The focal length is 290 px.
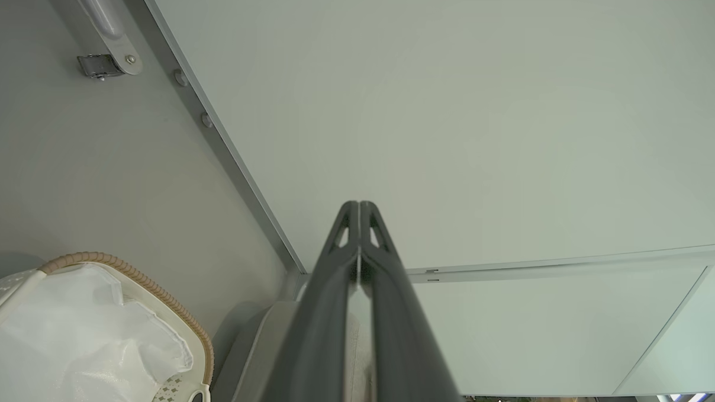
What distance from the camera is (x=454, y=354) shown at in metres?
1.107

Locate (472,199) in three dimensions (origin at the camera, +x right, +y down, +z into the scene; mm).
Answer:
(265, -4, 675)

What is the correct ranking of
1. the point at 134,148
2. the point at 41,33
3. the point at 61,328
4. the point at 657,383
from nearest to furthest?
the point at 61,328, the point at 41,33, the point at 134,148, the point at 657,383

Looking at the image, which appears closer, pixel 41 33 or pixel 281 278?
pixel 41 33

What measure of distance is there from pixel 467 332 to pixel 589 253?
46.6 centimetres

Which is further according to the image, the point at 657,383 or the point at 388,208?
the point at 657,383

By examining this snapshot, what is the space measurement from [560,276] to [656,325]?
41.2cm

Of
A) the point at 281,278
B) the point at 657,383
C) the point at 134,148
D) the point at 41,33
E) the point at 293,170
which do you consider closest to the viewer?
the point at 41,33

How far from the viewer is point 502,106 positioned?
527mm

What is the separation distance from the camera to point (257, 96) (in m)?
0.575

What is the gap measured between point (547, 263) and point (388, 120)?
1.928ft

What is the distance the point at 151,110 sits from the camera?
54.0cm

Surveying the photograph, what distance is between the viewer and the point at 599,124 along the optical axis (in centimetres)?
51.9

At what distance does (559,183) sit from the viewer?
2.005ft

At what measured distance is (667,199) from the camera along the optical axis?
0.595 meters

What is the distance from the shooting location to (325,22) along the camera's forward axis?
1.565ft

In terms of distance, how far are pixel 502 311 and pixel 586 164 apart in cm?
52.8

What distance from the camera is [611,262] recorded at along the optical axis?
73.0 centimetres

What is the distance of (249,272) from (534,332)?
0.917 metres

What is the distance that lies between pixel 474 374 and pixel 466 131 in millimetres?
1079

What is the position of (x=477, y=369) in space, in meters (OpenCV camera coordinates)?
(0.477, 0.669, 1.157)

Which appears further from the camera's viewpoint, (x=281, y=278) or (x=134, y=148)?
(x=281, y=278)

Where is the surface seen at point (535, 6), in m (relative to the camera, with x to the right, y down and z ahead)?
(0.270, -0.295, 0.424)
